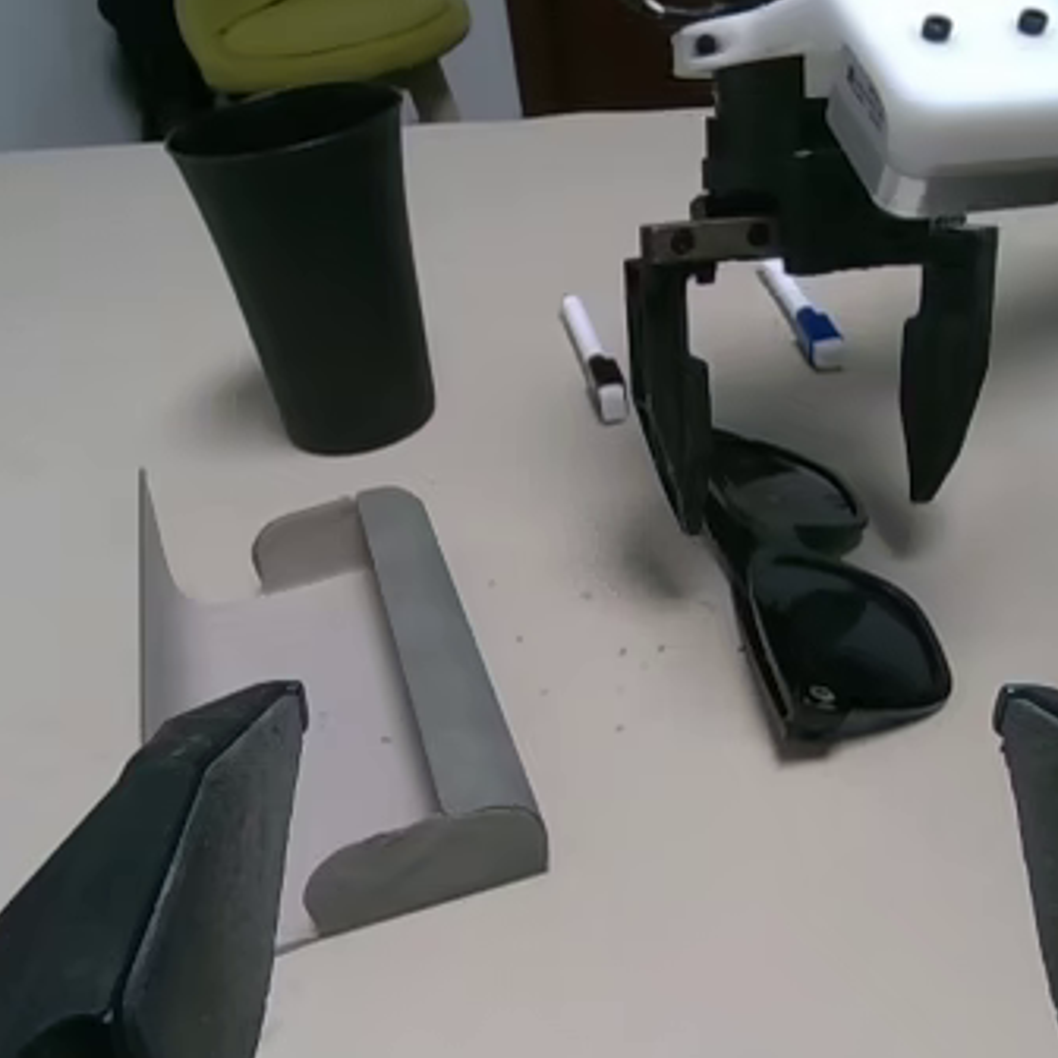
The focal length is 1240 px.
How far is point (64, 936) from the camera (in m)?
0.08
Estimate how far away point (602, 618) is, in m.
0.36
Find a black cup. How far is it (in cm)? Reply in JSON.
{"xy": [294, 174], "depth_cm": 38.8}
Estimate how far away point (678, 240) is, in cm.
30.1
